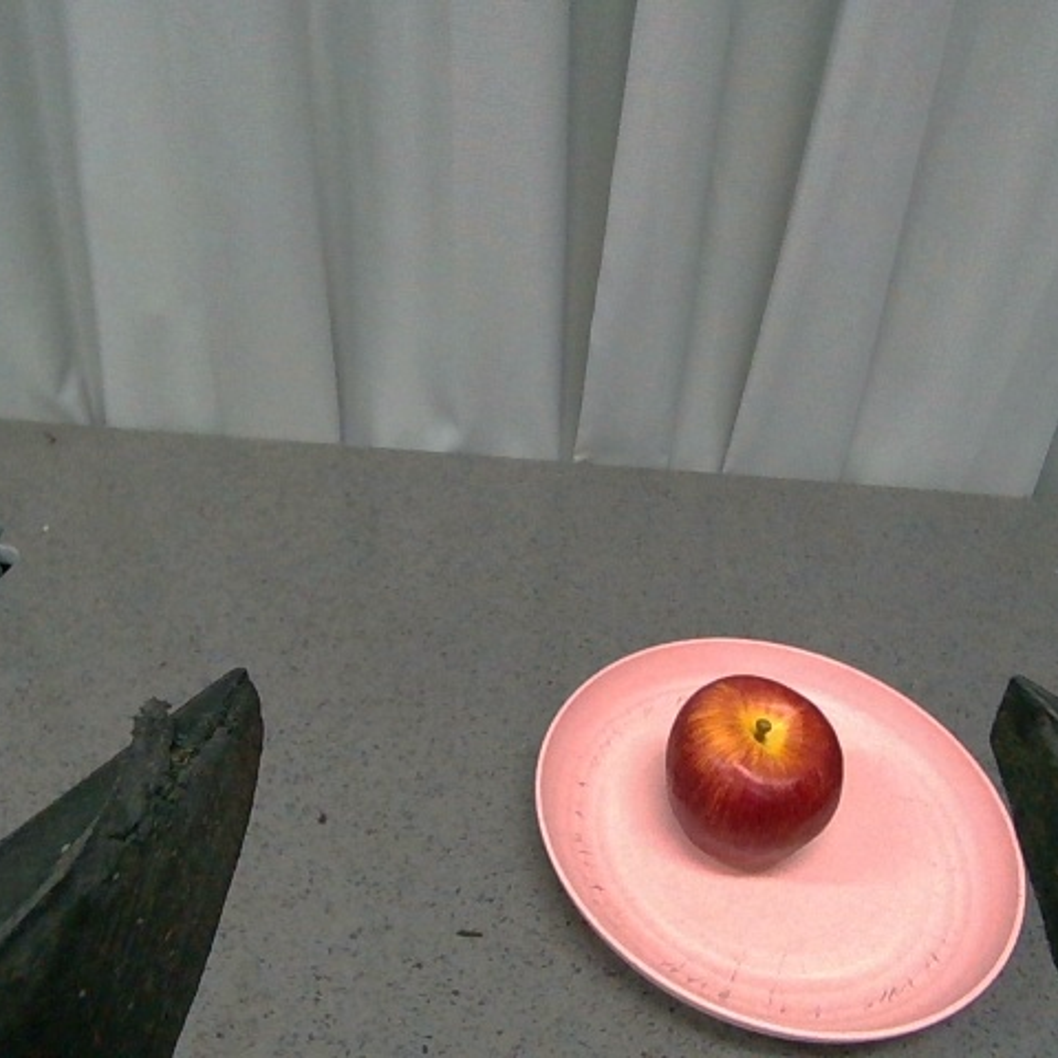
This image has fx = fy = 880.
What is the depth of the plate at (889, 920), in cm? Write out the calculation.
True size ≈ 22.4 cm
Edges: (551, 726), (1008, 954)
Size in the image = √((1008 - 551)² + (954 - 726)²) = 511 px
Distance from the camera = focal length · true size / size in the image = 880 · 22.4 / 511 = 38.6 cm
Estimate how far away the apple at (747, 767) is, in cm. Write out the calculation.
True size ≈ 7.9 cm
Edges: (684, 704), (815, 835)
Size in the image = √((815 - 684)² + (835 - 704)²) = 185 px
Distance from the camera = focal length · true size / size in the image = 880 · 7.9 / 185 = 37.6 cm
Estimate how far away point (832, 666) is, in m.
0.51
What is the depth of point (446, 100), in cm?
61.3
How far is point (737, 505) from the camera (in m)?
0.71
